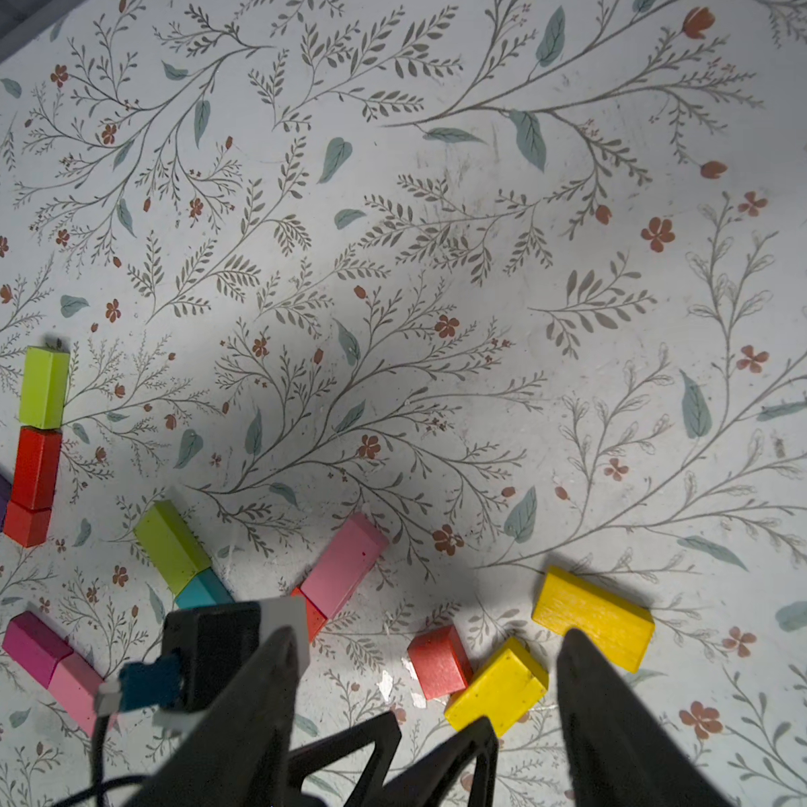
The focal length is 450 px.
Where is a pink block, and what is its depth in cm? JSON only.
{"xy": [355, 547], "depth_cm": 29.1}
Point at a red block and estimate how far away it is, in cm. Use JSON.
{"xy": [436, 651], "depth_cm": 27.6}
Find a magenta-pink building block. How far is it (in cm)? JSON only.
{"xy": [37, 648], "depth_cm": 37.4}
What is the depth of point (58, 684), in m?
0.37
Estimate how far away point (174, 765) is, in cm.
6.2
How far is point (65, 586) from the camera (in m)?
0.39
